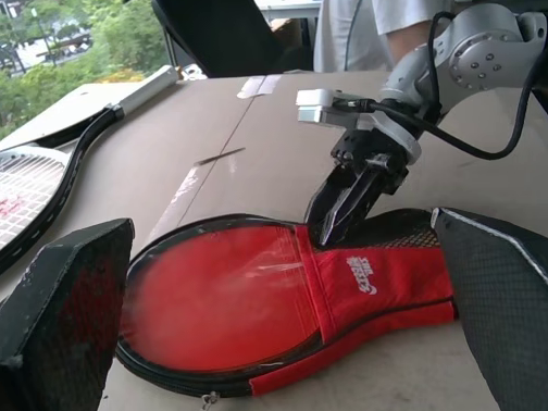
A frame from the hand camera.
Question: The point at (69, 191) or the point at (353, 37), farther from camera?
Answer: the point at (353, 37)

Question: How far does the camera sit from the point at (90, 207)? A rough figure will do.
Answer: about 465 mm

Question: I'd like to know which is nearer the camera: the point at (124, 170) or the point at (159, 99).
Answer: the point at (124, 170)

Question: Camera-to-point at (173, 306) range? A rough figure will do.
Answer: about 329 mm

